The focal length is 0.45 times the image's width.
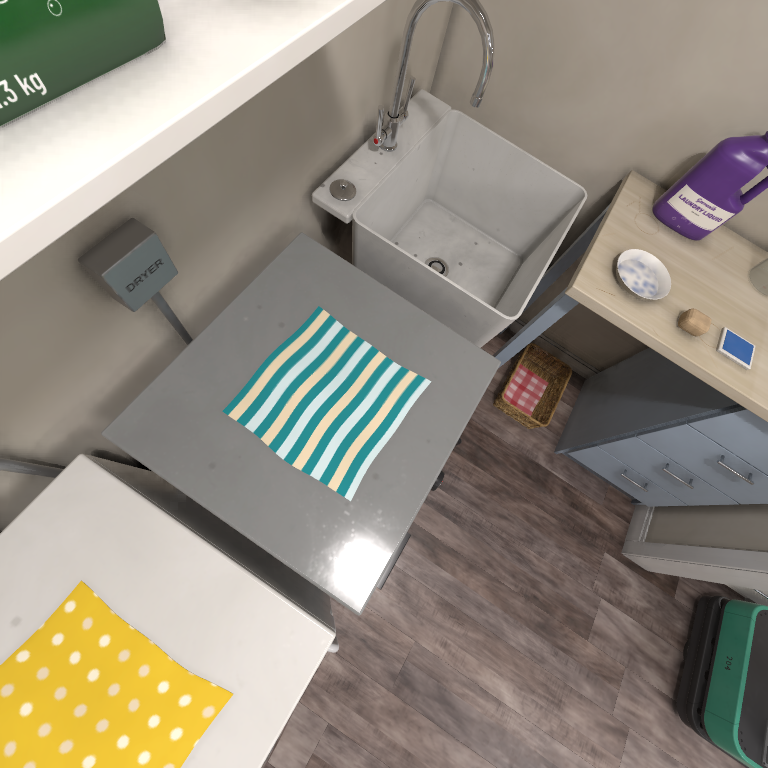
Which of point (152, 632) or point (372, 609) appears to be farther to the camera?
point (372, 609)

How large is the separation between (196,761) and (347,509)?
0.41 metres

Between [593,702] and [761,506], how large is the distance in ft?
3.12

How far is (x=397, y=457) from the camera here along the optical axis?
743 mm

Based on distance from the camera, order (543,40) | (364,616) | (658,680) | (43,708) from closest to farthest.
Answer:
(43,708), (543,40), (364,616), (658,680)

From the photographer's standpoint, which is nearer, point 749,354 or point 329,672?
point 749,354

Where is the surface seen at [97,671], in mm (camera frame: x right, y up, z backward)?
(-433, -435, -557)

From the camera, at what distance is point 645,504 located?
161.4cm

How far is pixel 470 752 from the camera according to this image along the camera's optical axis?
1299 mm

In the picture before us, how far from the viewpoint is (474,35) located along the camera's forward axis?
3.448 ft

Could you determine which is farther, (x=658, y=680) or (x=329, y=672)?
(x=658, y=680)

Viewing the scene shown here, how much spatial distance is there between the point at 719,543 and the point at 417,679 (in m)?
1.17

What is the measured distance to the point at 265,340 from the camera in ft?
2.55

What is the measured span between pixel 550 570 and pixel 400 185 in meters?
1.59

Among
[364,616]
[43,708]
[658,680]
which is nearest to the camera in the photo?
[43,708]

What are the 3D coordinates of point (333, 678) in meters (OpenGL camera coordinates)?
(-0.179, -1.041, -1.303)

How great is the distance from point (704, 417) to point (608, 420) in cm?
42.1

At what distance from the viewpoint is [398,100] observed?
89.8 centimetres

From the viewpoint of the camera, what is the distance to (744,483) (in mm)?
1172

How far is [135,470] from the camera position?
811 mm

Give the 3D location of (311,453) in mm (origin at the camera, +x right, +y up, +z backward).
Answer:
(-141, -135, -716)

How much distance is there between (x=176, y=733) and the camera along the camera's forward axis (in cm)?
54.9

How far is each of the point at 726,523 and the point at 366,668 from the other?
4.531 feet
